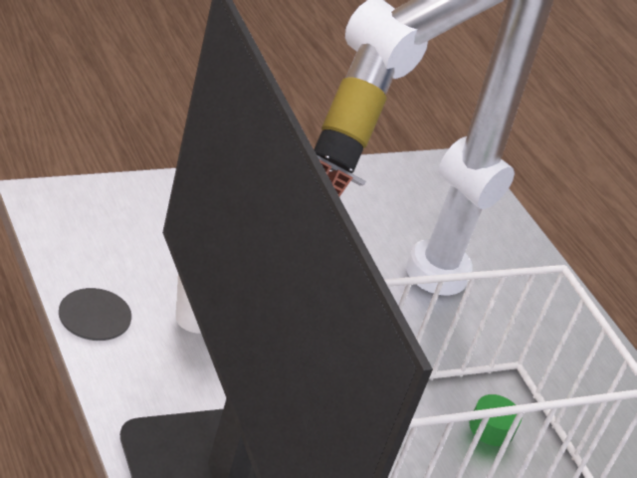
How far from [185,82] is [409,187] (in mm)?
1728

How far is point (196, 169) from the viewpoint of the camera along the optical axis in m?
1.472

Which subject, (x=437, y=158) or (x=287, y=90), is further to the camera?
(x=287, y=90)

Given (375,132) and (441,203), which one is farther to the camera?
(375,132)

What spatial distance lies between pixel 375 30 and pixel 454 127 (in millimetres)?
2258

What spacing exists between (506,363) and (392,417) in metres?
0.751

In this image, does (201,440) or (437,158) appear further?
(437,158)

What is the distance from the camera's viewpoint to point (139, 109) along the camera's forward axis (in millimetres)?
3512

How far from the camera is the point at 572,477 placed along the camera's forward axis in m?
1.601

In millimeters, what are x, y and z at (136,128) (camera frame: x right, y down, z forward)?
(-482, -292, 3439)

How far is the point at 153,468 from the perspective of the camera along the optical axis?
4.886 feet

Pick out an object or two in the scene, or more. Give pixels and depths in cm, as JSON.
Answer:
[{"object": "coaster", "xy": [95, 314], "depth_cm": 166.7}]

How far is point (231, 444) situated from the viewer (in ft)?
4.710

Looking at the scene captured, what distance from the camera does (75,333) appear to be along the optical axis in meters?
1.634

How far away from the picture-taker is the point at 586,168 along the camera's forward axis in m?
3.821

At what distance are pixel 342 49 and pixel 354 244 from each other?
297.6 cm

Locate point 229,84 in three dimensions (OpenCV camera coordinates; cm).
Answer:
(-9.4, -16.3, 136.1)

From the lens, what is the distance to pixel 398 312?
104.1cm
